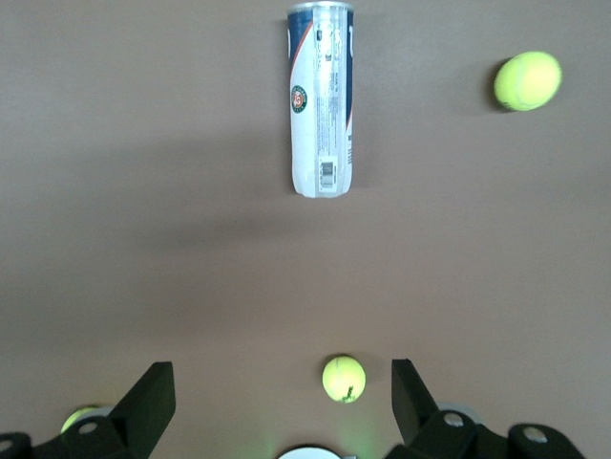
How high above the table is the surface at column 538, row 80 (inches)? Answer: 2.1
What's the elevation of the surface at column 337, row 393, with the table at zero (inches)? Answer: 2.3
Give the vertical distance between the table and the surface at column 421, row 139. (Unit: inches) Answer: 0.0
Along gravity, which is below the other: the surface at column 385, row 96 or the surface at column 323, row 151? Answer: surface at column 385, row 96
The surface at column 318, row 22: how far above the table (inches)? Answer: 2.7
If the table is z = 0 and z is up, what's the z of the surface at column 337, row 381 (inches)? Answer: 2.0
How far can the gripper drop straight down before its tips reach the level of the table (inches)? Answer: 14.6
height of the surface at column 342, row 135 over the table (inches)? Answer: 2.6
